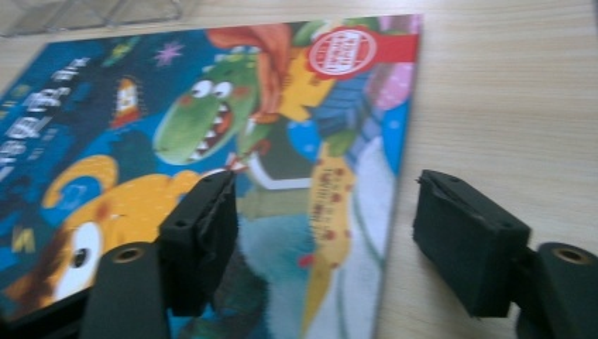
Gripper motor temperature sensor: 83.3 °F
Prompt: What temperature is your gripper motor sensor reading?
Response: 83.3 °F

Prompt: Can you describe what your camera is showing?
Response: My black gripper fingers are over a colourful picture book or similar printed item with cartoon characters, including a green dinosaur, lying on a light wooden surface.

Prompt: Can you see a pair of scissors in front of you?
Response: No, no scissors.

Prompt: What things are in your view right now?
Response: Colourful cartoon book, black gripper fingers, wooden surface, clear rack-like object

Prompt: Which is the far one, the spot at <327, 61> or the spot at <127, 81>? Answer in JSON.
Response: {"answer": "spot at <127, 81>"}

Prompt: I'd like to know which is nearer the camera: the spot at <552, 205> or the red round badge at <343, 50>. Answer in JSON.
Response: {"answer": "spot at <552, 205>"}

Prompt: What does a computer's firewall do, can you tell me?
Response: A firewall monitors network traffic and blocks connections that its rules don't allow.

